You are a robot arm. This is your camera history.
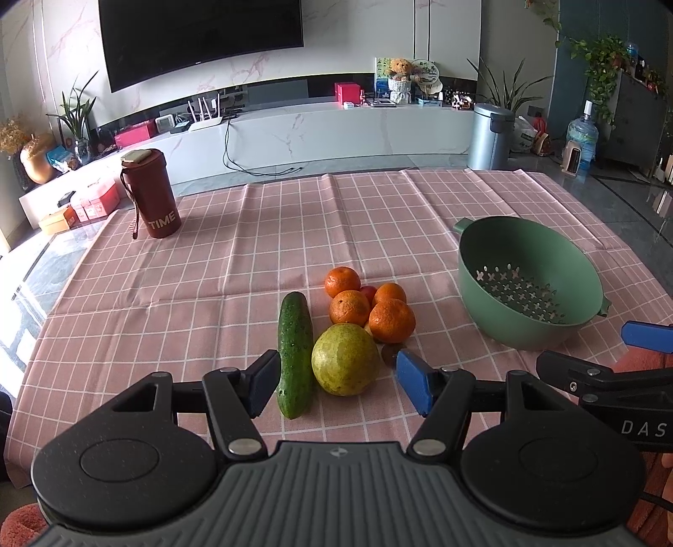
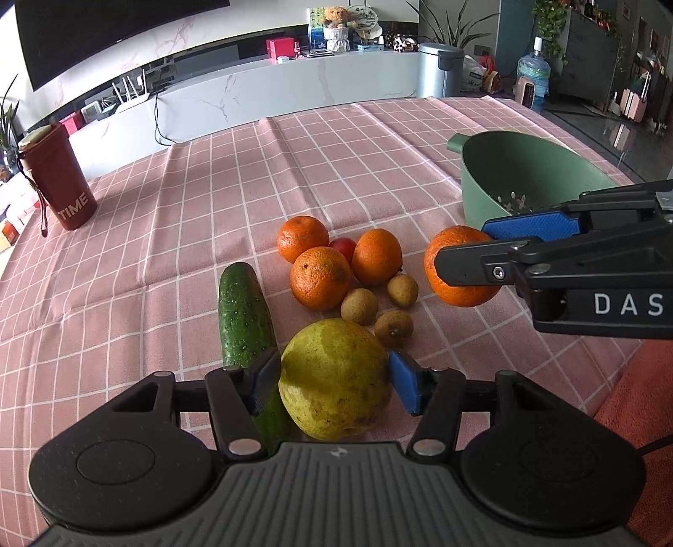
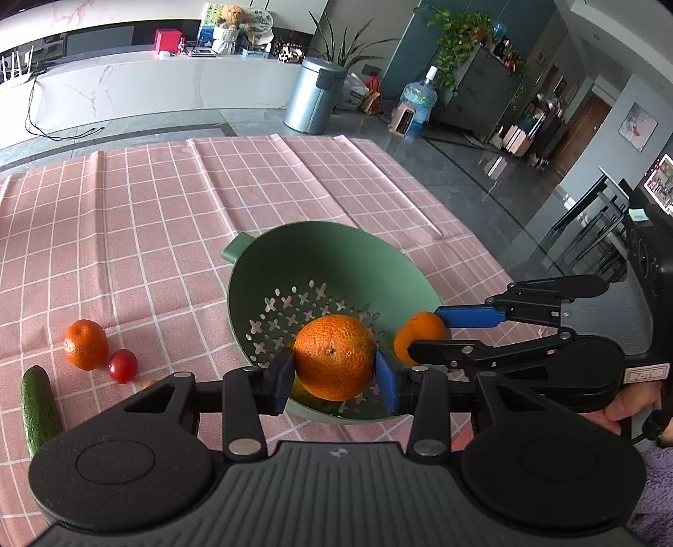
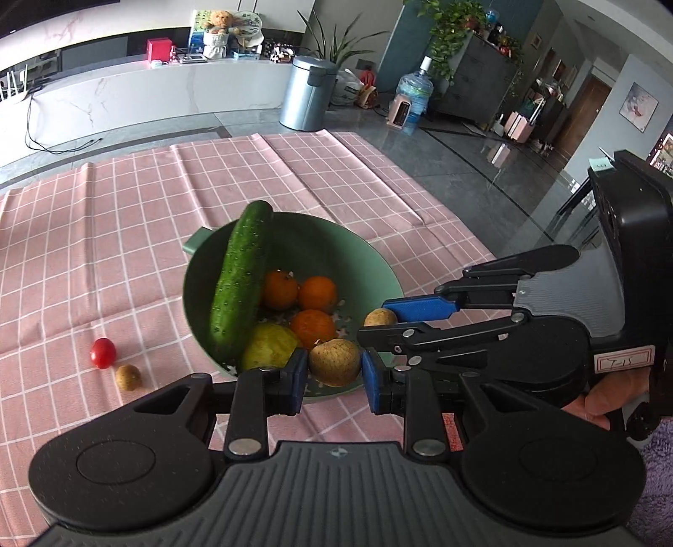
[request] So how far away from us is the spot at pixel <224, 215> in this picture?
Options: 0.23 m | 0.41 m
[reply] 0.41 m
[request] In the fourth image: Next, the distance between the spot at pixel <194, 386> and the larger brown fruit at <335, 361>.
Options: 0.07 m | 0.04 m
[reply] 0.07 m
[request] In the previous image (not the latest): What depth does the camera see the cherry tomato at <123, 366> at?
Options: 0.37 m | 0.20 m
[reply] 0.20 m
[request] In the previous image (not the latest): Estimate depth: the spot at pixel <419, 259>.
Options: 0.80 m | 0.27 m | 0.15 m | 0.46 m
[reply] 0.46 m
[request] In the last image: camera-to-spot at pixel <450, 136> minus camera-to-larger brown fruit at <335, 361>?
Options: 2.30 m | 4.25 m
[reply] 2.30 m
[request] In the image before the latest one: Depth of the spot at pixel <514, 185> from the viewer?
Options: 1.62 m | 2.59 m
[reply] 2.59 m
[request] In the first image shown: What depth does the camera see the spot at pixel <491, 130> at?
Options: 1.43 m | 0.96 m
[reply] 1.43 m
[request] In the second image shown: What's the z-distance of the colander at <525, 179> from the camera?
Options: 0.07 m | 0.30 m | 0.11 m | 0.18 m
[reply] 0.30 m
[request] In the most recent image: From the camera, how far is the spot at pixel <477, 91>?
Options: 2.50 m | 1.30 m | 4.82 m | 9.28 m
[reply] 2.50 m
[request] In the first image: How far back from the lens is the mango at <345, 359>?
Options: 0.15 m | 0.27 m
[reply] 0.27 m
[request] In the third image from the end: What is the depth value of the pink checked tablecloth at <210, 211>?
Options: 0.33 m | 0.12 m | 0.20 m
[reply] 0.33 m
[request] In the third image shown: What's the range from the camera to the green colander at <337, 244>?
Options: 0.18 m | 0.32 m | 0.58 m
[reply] 0.32 m
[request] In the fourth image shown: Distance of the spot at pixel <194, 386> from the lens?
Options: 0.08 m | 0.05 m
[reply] 0.08 m
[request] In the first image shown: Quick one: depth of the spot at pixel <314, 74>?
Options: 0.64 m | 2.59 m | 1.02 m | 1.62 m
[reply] 1.62 m
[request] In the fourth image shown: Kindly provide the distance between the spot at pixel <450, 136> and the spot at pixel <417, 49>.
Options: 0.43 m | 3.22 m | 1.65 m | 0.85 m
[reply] 0.85 m
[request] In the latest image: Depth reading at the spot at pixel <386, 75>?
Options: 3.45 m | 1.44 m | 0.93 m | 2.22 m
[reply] 2.22 m
